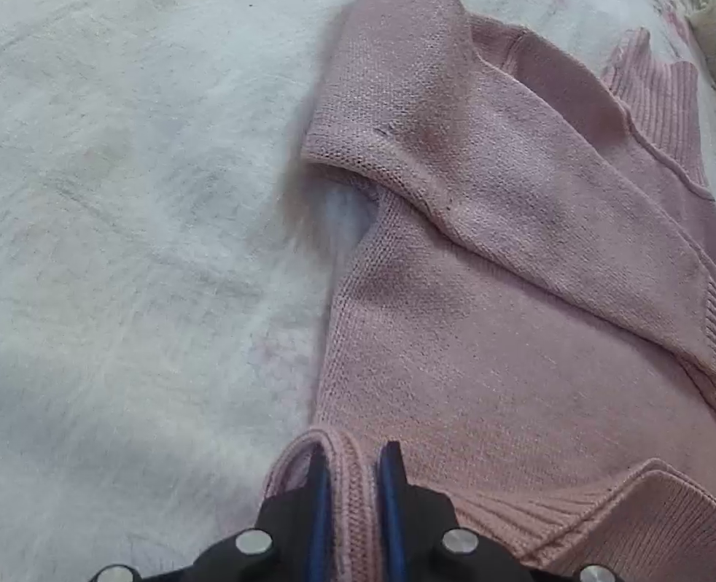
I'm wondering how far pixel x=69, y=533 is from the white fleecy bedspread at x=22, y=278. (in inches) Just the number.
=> 3
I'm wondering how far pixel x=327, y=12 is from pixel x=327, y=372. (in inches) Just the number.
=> 8
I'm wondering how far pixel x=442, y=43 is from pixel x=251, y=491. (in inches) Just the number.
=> 9
